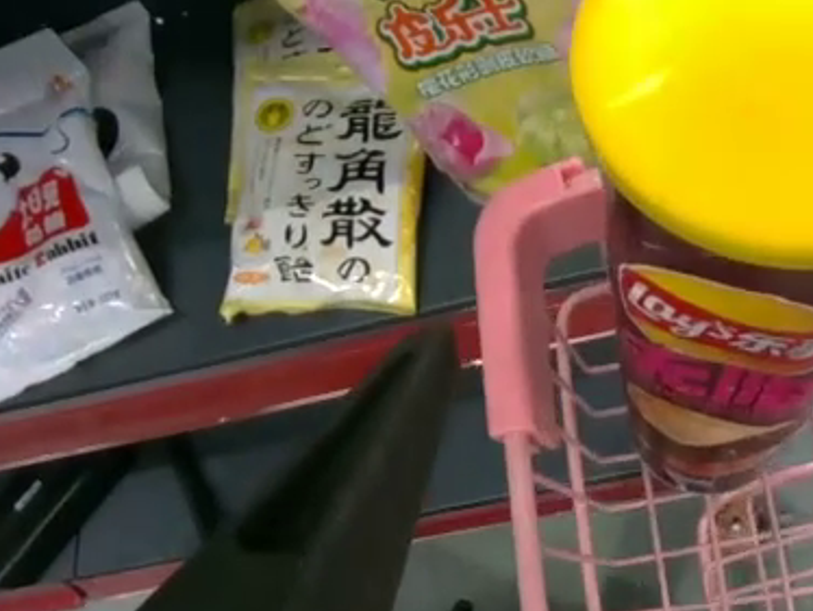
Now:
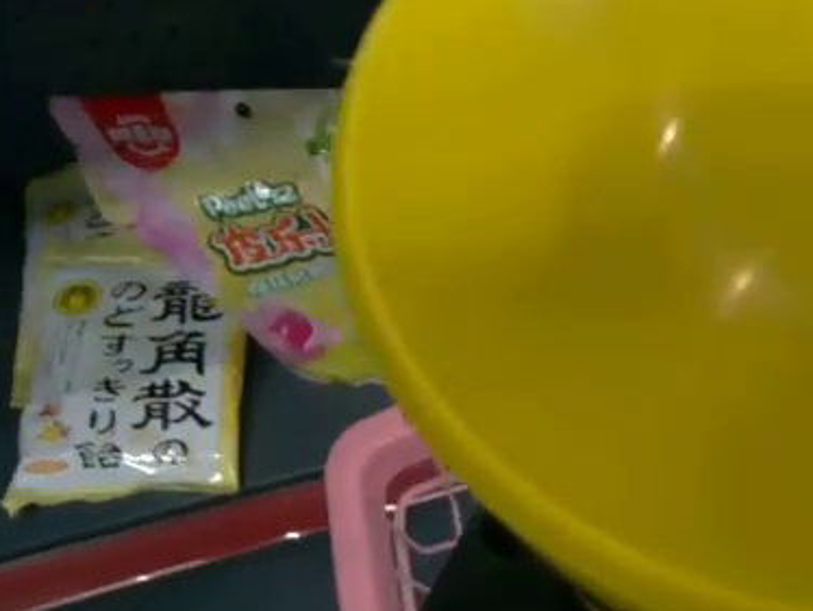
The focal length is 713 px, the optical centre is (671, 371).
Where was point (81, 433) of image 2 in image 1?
[279, 247]
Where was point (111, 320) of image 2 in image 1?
[303, 138]
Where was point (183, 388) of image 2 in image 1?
[365, 206]
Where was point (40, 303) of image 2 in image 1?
[244, 121]
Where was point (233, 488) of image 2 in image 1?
[411, 309]
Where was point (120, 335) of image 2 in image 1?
[311, 153]
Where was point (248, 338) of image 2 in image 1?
[425, 157]
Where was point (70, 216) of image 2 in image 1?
[269, 36]
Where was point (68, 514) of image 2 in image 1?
[271, 324]
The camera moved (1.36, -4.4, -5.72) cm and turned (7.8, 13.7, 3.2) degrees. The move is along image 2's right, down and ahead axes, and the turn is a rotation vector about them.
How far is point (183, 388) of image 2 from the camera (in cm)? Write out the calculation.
In image 1: (365, 206)
Lens distortion: small
Without the rotation = (365, 206) rotated by (-7.8, -13.7, -3.2) degrees = (138, 314)
Parallax in y = 314 - 388 = -74 px
Pixels from centre = 314 - 371 = -57 px
Depth = (focal length * move down - pixels from centre * move ahead) / parallax = (713 * (-4.4) - (-57) * (-5.72)) / (-74) = (-3137.2 - 326.04) / (-74) = -3463.24 / (-74) = 46.8 cm
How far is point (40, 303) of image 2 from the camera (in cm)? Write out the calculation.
In image 1: (244, 121)
Lens distortion: small
Without the rotation = (244, 121) rotated by (-7.8, -13.7, -3.2) degrees = (-21, 220)
Parallax in y = 220 - 303 = -83 px
Pixels from centre = 220 - 371 = -151 px
Depth = (focal length * move down - pixels from centre * move ahead) / parallax = (713 * (-4.4) - (-151) * (-5.72)) / (-83) = (-3137.2 - 863.72) / (-83) = -4000.92 / (-83) = 48.2 cm
